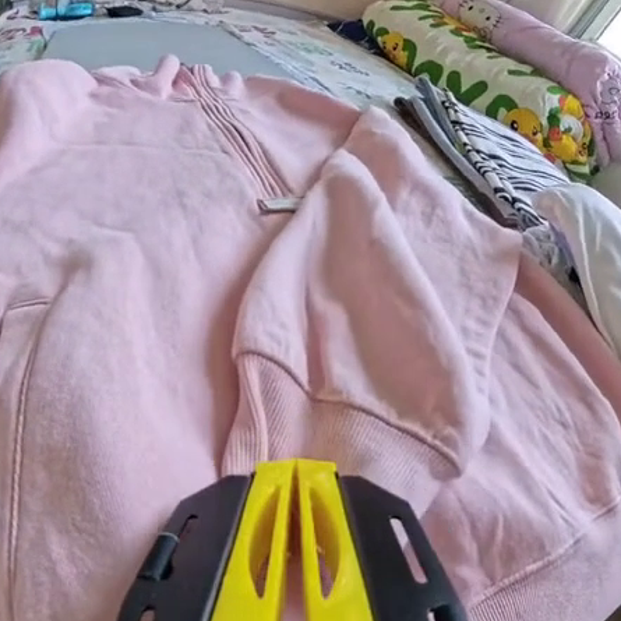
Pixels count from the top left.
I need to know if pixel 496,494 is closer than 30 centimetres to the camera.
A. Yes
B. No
A
